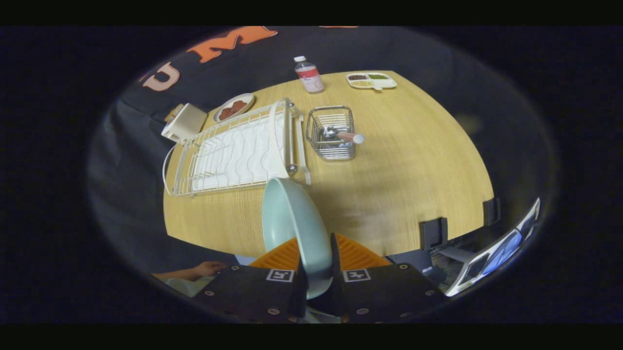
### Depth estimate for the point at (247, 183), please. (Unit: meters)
0.38 m.

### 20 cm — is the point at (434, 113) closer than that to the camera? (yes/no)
No.

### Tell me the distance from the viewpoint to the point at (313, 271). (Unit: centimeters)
9 cm.

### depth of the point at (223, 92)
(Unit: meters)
0.57 m.

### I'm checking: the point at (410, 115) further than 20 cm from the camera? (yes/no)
Yes.

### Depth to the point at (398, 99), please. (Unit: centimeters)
35 cm.

